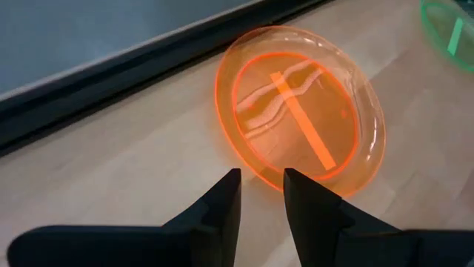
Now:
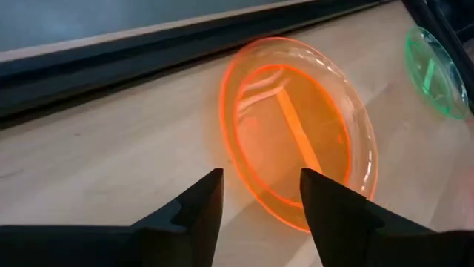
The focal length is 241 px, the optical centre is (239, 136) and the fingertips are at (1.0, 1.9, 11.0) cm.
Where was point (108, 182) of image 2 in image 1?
[128, 168]
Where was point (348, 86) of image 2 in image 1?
[343, 58]
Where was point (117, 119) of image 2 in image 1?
[131, 118]
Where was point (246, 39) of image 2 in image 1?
[239, 33]
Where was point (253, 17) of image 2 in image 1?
[244, 12]
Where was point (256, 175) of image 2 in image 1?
[256, 154]
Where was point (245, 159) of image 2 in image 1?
[244, 141]
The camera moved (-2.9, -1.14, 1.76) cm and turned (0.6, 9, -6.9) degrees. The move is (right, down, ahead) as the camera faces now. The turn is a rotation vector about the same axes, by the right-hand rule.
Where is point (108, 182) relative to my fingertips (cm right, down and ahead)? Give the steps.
Match in image 1: (128, 168)
Lens distortion: small
Corrected for the turn = (128, 168) rotated by (-0.6, -9, 6.9) degrees = (74, 156)
Shift in x = 74 - 108 = -34 px
Pixels from centre = 74 - 239 = -165 px
Depth = (focal length * move right - pixels from centre * move ahead) / shift = (241 * (-2.9) - (-165) * 1.76) / (-34) = (-698.9 - (-290.4)) / (-34) = -408.5 / (-34) = 12.0 cm
Right of the camera = (x - centre x) * depth / focal length = (108 - 239) * 12.0 / 241 = -6.5 cm
Down from the camera = (y - centre y) * depth / focal length = (182 - 136) * 12.0 / 241 = 2.3 cm
From the fingertips = (right, down, depth) - fingertips = (-6.5, 2.3, 12.0) - (1.0, 1.9, 11.0) = (-7.5, 0.4, 1.0) cm
Is that point where the fingertips would close? no
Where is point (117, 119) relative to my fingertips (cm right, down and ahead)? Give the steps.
Match in image 1: (131, 118)
Lens distortion: small
Corrected for the turn = (131, 118) rotated by (-0.6, -9, 6.9) degrees = (85, 103)
Shift in x = 85 - 117 = -32 px
Pixels from centre = 85 - 239 = -154 px
Depth = (focal length * move right - pixels from centre * move ahead) / shift = (241 * (-2.9) - (-154) * 1.76) / (-32) = (-698.9 - (-271.04)) / (-32) = -427.86 / (-32) = 13.4 cm
Right of the camera = (x - centre x) * depth / focal length = (117 - 239) * 13.4 / 241 = -6.8 cm
Down from the camera = (y - centre y) * depth / focal length = (119 - 136) * 13.4 / 241 = -0.9 cm
From the fingertips = (right, down, depth) - fingertips = (-6.8, -0.9, 13.4) - (1.0, 1.9, 11.0) = (-7.8, -2.8, 2.4) cm
Is that point where the fingertips would close? no
